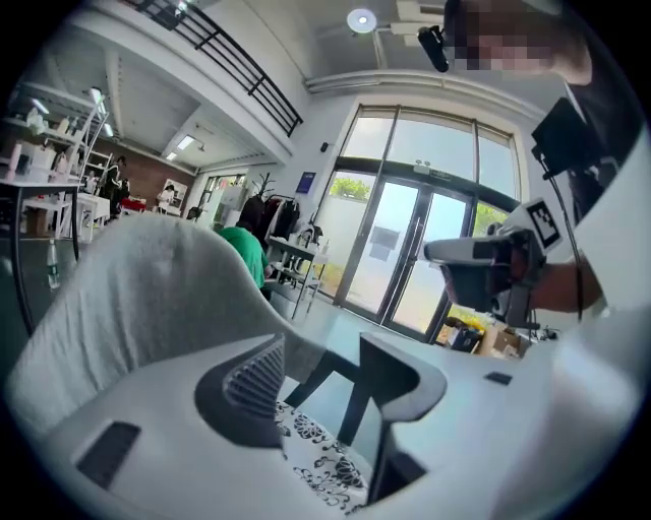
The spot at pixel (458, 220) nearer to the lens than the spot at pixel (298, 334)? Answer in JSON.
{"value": false}
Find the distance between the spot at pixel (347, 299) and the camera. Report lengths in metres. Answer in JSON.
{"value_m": 2.52}
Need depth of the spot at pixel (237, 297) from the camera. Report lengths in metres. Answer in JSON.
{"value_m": 0.28}
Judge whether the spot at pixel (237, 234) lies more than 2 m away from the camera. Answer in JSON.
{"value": false}
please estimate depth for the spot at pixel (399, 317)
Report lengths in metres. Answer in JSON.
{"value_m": 2.20}
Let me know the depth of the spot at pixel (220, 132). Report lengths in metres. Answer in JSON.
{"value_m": 2.46}
